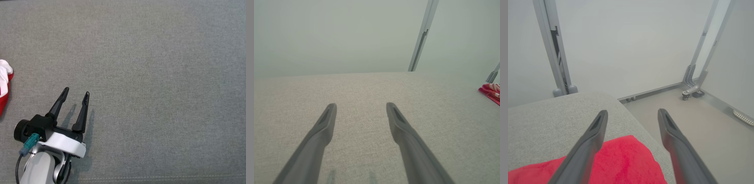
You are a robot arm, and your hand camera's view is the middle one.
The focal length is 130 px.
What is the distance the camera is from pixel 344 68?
70.3 centimetres

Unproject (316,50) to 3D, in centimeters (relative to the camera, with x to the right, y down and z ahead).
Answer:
(-29.6, -20.6, 59.8)

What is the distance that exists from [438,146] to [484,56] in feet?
3.935

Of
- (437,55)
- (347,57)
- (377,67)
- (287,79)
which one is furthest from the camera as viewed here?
(437,55)

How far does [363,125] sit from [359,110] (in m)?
0.038

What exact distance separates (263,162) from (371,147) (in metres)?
0.136

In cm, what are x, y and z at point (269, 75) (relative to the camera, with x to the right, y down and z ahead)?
(-53.1, -8.2, 56.4)

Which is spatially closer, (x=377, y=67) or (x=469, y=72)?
(x=377, y=67)

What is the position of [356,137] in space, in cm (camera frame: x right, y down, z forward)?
(-3.1, 6.9, 18.5)

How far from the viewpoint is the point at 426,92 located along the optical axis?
1.137ft

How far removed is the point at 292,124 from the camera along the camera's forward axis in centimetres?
18.4

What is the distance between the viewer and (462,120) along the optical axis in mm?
268

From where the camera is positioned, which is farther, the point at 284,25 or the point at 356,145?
the point at 284,25

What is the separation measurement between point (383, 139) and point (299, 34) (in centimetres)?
59.6

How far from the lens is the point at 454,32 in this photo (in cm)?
85.9

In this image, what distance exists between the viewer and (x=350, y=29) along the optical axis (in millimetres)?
612

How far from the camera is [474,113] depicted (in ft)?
0.978

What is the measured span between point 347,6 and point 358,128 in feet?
1.894

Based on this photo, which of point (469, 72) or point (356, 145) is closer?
point (356, 145)

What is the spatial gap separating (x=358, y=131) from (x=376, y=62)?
2.013ft

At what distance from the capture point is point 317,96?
25.5cm

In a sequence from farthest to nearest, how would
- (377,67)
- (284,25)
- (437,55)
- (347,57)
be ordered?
1. (437,55)
2. (377,67)
3. (347,57)
4. (284,25)

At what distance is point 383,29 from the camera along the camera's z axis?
0.677m
